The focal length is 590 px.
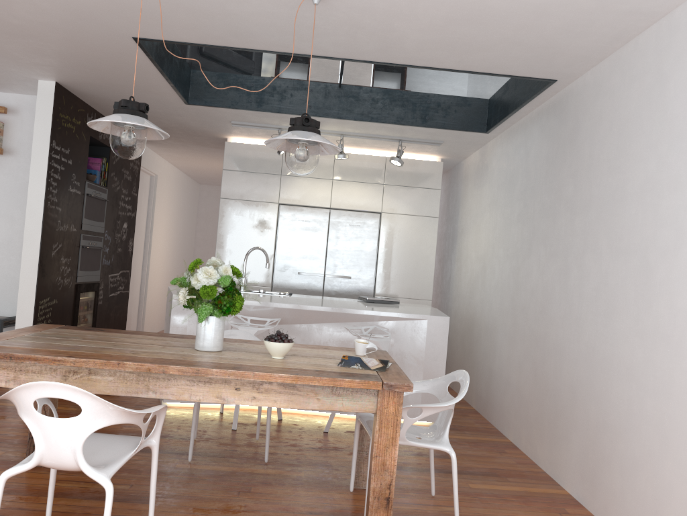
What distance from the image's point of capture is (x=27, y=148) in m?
5.41

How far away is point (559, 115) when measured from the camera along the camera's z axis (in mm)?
4046

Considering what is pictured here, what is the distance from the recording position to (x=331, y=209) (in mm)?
6543

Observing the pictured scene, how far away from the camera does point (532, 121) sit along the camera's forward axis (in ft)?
15.0

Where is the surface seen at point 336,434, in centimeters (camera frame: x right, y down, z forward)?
(-5, 125, 422)

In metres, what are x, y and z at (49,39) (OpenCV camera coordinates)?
(-1.93, -1.43, 3.91)

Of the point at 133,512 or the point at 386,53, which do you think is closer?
the point at 133,512

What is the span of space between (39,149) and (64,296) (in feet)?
4.42

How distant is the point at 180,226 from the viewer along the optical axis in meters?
9.78

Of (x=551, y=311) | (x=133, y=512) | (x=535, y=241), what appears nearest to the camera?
(x=133, y=512)

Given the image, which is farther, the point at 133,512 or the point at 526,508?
the point at 526,508

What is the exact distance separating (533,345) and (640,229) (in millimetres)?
1470

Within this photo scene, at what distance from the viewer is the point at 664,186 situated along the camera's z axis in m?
2.73

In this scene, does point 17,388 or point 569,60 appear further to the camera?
point 569,60

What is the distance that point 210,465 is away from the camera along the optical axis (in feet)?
11.1

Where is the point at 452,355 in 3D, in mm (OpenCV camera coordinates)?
(1183, 1052, 6454)

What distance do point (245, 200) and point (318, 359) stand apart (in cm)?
390

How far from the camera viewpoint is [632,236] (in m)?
2.97

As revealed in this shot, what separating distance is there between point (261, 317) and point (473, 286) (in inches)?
90.2

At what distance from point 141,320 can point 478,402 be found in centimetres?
485

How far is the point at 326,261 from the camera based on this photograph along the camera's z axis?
6501 millimetres

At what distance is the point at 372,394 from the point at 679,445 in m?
1.29

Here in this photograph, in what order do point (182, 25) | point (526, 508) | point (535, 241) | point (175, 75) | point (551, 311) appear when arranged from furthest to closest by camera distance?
point (175, 75)
point (535, 241)
point (551, 311)
point (182, 25)
point (526, 508)
